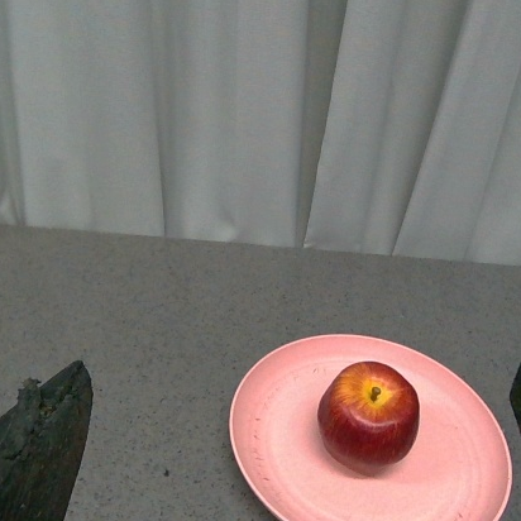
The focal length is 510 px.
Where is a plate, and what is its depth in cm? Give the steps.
Position in the image: (453, 493)
Endpoints: (238, 388), (503, 512)
Size in the image = √((503 - 238)² + (512 - 388)²) = 293 px
Real size ≈ 22.3 cm
Depth = focal length × real size / size in the image = 510 × 22.3 / 293 = 38.8 cm
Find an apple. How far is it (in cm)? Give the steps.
Position in the image: (367, 415)
Endpoints: (340, 462), (399, 374)
Size in the image = √((399 - 340)² + (462 - 374)²) = 106 px
Real size ≈ 8.2 cm
Depth = focal length × real size / size in the image = 510 × 8.2 / 106 = 39.5 cm
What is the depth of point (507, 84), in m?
0.570
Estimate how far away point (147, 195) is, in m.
0.705
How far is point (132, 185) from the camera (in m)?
0.699
